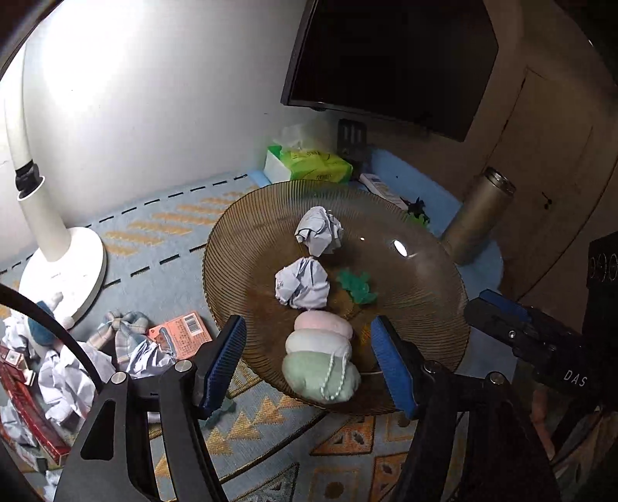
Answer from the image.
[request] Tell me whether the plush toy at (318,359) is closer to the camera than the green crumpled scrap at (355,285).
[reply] Yep
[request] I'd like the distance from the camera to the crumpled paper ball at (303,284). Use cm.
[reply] 22.1 centimetres
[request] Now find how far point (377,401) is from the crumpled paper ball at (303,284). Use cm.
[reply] 12.4 centimetres
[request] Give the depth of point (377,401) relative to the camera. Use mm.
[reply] 147 millimetres
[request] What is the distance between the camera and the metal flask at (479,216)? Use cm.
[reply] 30.7 centimetres
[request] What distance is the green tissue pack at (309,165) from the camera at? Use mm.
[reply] 361 millimetres
